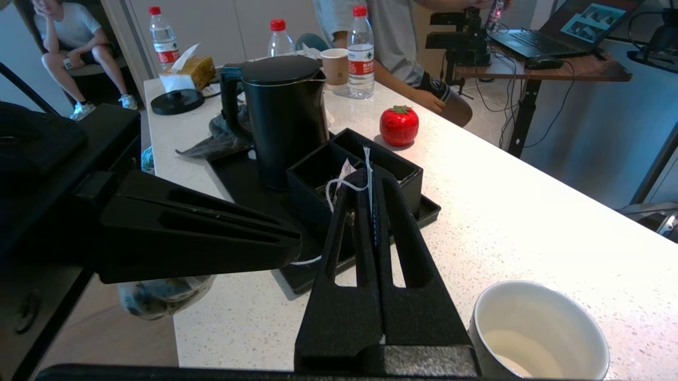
nearer the camera? the red strawberry-shaped jar or the tissue box
red strawberry-shaped jar

Tell me how wide the red strawberry-shaped jar is. Give it in cm.
7

Calculate the distance from the black kettle to the black tray. Give it in cm.
17

Estimate the distance that separates the cup and the red strawberry-shaped jar. Give it in cm.
42

